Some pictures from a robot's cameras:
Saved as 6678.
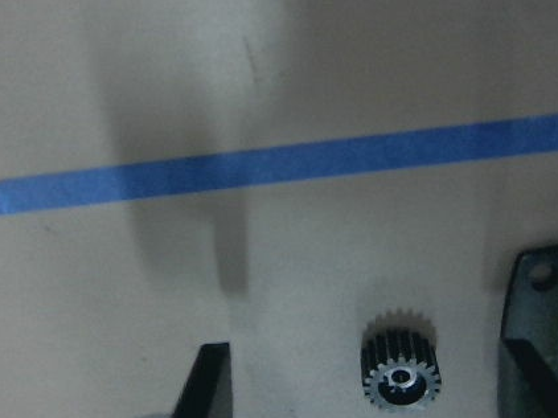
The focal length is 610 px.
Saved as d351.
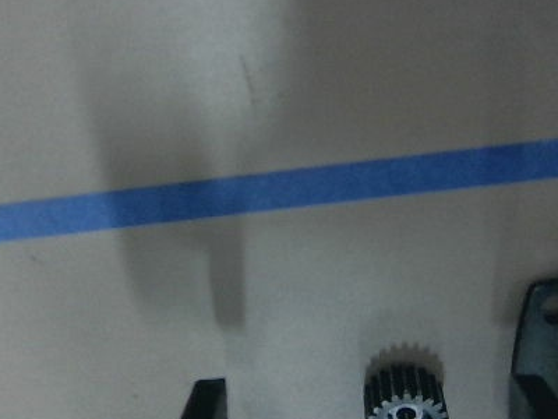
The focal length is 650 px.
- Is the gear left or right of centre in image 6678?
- Right
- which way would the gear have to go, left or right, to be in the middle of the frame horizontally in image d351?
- Left
